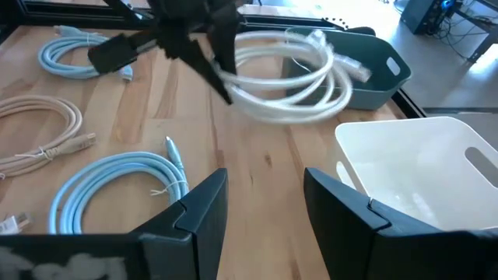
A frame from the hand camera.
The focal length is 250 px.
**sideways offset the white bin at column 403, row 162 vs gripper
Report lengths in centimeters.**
Close to 22.0 cm to the right.

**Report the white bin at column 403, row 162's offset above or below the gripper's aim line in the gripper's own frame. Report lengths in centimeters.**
Shift 10.8 cm down.

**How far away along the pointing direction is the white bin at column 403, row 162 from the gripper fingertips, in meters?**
Looks like 0.241 m.

